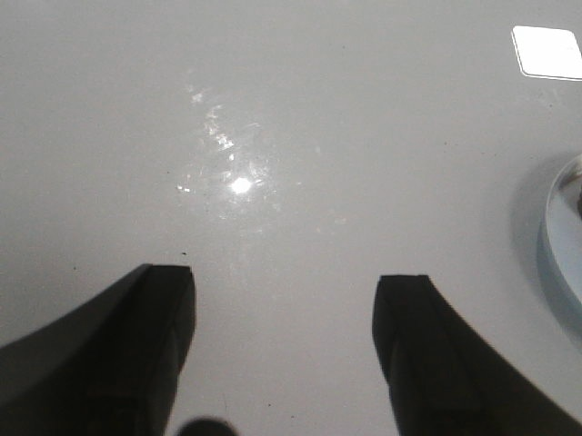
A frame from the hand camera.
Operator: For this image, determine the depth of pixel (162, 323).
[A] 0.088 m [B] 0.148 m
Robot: A
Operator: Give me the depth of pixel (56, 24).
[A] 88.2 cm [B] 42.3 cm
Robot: B
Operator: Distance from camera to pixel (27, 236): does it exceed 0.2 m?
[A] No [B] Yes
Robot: B
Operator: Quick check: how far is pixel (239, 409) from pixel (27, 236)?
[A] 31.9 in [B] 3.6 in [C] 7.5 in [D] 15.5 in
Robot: C
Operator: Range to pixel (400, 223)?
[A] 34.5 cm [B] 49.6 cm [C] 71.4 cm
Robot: A
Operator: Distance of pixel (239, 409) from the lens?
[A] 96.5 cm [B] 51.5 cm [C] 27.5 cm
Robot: C
